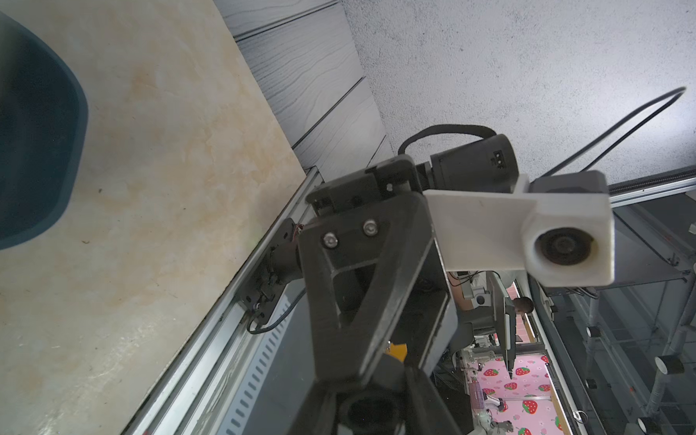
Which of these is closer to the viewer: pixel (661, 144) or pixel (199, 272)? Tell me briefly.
Looks like pixel (199, 272).
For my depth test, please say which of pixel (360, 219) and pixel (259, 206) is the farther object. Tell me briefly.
My answer is pixel (259, 206).
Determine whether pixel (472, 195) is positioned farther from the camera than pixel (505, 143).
no
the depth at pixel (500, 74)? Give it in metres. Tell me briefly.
The depth is 0.551 metres.
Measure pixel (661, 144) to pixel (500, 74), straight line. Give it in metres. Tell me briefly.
They're about 0.413 metres apart.
